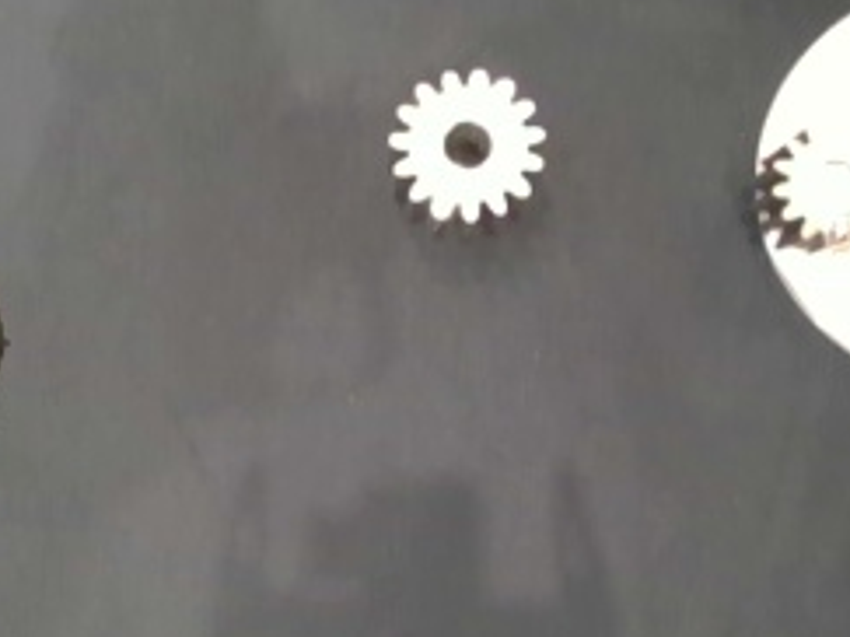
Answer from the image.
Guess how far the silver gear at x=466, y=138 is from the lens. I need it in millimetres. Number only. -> 393
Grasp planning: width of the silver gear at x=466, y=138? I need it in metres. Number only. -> 0.047
